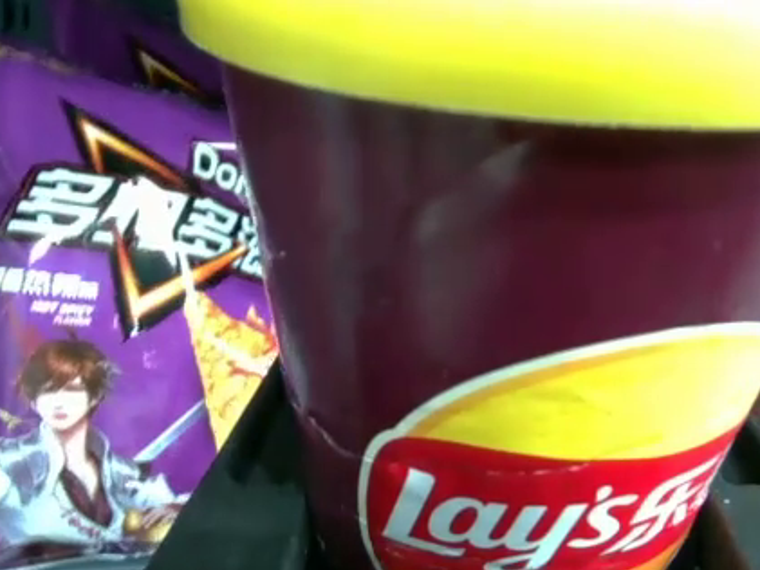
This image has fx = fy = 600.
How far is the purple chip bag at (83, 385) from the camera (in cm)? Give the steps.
Real size: about 20.7 cm
Edges: (55, 560), (131, 89)
Size in pixels = sqrt((131 - 55)^2 + (560 - 89)^2) = 477 px
Depth = focal length * real size / size in pixels = 600 * 20.7 / 477 = 26.0 cm
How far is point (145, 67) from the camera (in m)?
0.322
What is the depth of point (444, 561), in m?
0.072
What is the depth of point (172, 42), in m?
0.331
